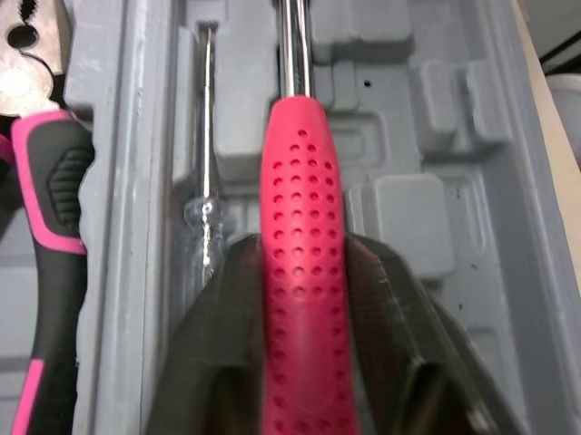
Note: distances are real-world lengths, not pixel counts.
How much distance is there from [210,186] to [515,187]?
0.09 metres

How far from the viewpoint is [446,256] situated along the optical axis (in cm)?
9.7

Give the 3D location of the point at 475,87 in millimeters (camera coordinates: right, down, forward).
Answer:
(59, -42, 113)

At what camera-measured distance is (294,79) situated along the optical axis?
4.24 inches

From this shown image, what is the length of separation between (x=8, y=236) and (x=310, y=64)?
108mm

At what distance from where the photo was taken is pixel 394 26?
0.374 ft

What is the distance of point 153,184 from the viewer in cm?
9.4

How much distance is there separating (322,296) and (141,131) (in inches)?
2.59

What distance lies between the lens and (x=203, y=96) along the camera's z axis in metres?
0.11

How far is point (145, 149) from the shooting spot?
0.10 meters

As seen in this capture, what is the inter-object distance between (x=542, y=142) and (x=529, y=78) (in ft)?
0.09

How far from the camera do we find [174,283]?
0.303 feet

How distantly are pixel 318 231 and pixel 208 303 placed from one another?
3.5cm

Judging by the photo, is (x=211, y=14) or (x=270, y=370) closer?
(x=270, y=370)

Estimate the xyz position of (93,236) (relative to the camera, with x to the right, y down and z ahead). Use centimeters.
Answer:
(-4.9, 0.5, 8.9)

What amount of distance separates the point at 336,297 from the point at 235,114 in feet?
0.20

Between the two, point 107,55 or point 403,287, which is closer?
point 403,287

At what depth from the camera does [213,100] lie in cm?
10.9

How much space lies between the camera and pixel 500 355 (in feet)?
0.33

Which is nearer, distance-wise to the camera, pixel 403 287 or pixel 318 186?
pixel 403 287

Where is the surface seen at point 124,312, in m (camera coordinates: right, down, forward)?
(-0.040, 0.023, 0.085)
